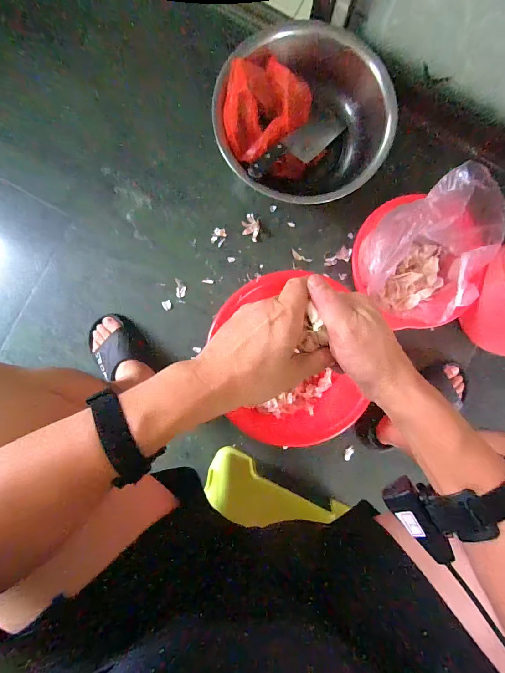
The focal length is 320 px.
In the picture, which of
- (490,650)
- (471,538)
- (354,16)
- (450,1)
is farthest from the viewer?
(354,16)

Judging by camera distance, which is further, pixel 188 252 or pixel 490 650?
pixel 188 252

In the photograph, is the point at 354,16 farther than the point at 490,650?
Yes

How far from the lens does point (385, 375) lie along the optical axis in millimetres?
269

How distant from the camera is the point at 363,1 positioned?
2.144 feet

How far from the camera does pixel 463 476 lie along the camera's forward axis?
0.26 m

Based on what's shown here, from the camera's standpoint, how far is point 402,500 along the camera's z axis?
299 millimetres

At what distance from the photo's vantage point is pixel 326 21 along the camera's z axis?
710 millimetres

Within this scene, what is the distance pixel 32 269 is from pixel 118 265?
0.23 meters

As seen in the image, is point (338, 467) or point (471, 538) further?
point (338, 467)

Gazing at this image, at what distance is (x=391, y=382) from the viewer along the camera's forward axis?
26.9cm

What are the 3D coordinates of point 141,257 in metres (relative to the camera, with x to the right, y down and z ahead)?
(-0.262, -0.187, 0.770)

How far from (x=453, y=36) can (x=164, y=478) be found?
3.084 feet

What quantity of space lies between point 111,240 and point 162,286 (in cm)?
16.8

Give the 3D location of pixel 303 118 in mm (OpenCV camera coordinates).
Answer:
(114, -488, 725)

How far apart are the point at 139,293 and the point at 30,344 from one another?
0.29 metres

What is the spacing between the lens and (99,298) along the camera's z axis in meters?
0.77

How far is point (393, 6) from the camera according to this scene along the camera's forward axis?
63.1 centimetres

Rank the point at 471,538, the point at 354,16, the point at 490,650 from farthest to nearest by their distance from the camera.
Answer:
1. the point at 354,16
2. the point at 490,650
3. the point at 471,538

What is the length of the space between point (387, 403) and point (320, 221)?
0.59 m

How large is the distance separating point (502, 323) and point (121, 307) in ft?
2.65

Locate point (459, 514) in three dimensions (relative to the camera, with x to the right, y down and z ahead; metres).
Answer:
(0.165, 0.142, 0.259)

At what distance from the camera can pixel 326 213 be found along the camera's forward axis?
76.3 cm
